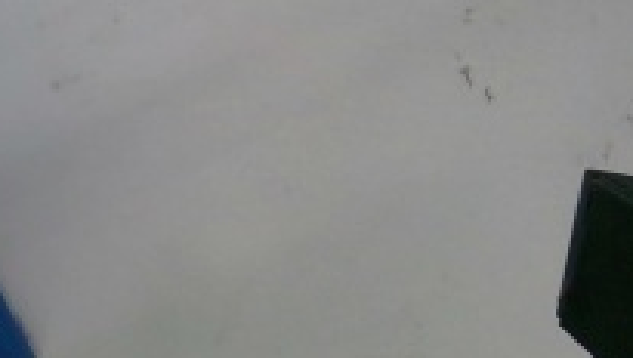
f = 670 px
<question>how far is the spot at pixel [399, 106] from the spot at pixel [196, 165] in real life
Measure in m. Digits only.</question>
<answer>0.075</answer>
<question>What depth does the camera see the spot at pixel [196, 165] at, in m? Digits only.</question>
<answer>0.236</answer>
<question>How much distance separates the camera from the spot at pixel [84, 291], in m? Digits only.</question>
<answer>0.236</answer>
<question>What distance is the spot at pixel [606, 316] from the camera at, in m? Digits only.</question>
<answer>0.094</answer>
